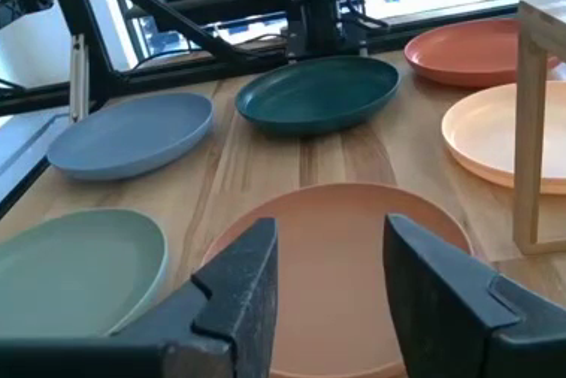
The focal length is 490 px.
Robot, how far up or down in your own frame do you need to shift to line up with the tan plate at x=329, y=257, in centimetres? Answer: 14.2 centimetres down
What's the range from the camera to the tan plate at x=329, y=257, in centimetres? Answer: 35.7 centimetres
